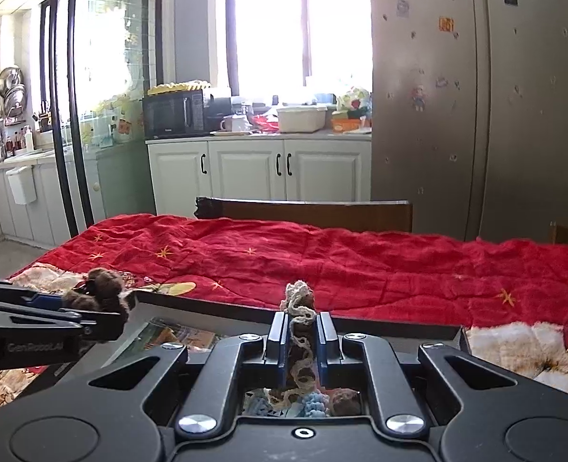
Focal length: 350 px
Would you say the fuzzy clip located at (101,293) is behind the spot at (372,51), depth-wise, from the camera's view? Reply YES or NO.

NO

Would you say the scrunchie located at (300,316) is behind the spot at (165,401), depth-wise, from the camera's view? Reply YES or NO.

YES

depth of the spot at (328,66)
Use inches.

roughly 78.1 inches

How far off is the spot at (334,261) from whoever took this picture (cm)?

roughly 46.9 centimetres

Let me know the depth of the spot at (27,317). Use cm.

roughly 13.3 centimetres

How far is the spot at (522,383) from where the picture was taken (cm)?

roughly 5.9 centimetres

